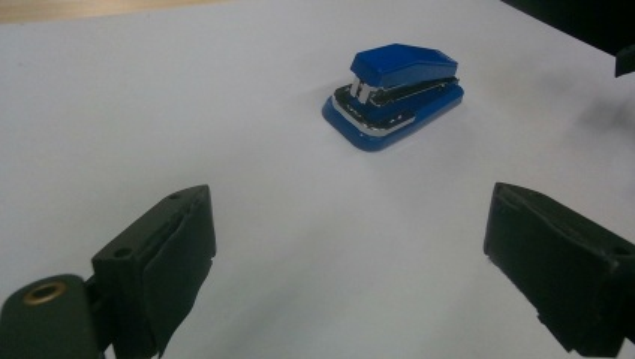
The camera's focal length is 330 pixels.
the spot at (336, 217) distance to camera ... 19.0 cm
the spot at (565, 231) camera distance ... 6.8 cm
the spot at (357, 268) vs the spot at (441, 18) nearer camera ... The spot at (357, 268)
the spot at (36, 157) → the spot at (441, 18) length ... 45.2 cm
